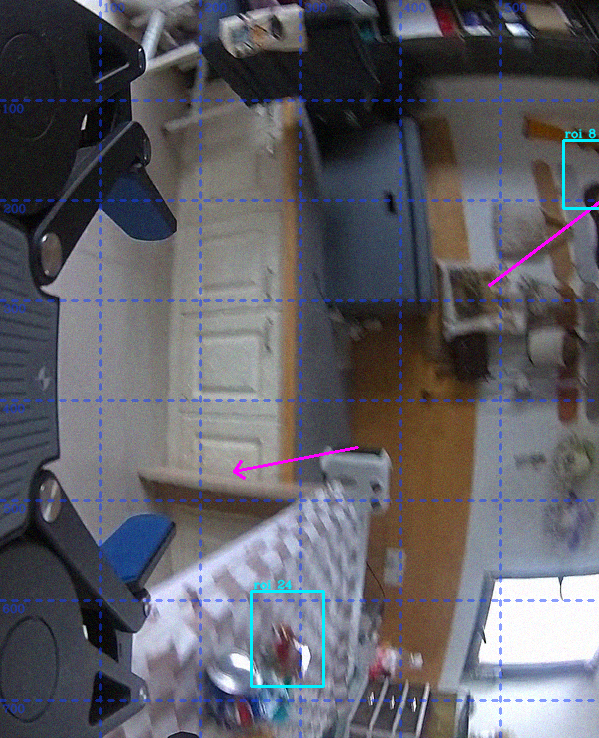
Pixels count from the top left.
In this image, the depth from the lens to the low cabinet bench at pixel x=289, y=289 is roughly 1.24 m.
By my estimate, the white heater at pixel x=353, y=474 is 1.34 m from the camera.
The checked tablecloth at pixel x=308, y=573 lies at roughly 0.65 m from the camera.
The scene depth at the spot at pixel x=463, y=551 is 1.56 m.
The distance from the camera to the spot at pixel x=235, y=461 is 1.31 m.
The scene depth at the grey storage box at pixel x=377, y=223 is 1.38 m.
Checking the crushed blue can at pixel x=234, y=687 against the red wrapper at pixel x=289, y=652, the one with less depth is the crushed blue can.
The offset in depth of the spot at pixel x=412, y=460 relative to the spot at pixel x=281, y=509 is 0.51 m.
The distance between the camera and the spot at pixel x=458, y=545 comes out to 1.57 m.
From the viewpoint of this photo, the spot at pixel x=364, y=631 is 1.40 m away.
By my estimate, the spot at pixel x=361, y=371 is 1.74 m from the camera.
